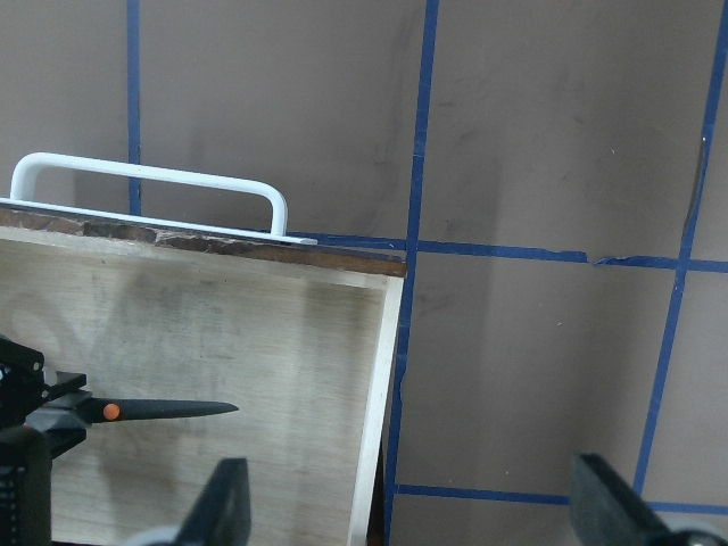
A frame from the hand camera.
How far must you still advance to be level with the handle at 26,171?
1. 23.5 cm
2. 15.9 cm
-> 2.
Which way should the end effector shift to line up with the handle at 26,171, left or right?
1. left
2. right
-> 1.
